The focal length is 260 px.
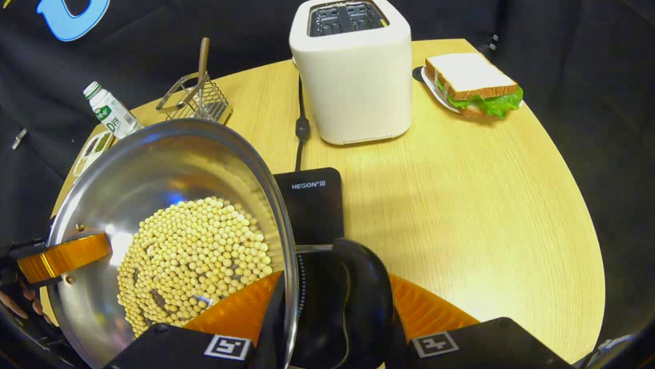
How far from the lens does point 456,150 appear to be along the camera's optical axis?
0.989ft

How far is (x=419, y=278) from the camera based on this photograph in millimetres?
230

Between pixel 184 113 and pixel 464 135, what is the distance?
443mm

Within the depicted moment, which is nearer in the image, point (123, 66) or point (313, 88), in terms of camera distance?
point (313, 88)

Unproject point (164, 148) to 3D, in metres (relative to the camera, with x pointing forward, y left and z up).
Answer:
(0.186, 0.140, 0.032)

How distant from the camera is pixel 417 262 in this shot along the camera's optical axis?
0.24 metres

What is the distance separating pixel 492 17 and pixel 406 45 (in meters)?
0.73

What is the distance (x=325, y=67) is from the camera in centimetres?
22.6

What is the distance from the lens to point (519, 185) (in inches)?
9.87

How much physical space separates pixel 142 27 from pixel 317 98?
661 millimetres

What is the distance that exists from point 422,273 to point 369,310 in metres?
0.17

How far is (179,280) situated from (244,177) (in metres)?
0.12

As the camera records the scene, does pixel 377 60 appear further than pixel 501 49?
No

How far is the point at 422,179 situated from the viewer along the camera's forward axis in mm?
292

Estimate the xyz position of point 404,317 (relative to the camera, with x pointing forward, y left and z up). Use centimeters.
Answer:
(8.6, -3.0, -6.0)

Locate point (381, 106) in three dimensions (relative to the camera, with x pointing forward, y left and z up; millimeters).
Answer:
(274, -61, 100)

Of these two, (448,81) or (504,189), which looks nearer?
(504,189)

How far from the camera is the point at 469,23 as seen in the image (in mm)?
567

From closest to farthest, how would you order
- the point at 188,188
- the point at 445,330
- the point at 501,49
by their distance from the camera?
the point at 445,330 < the point at 188,188 < the point at 501,49

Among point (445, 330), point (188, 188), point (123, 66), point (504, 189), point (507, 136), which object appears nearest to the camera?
point (445, 330)

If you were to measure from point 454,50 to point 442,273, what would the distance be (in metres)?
0.48

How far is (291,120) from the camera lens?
0.40m

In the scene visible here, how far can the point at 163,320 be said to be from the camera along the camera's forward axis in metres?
0.15
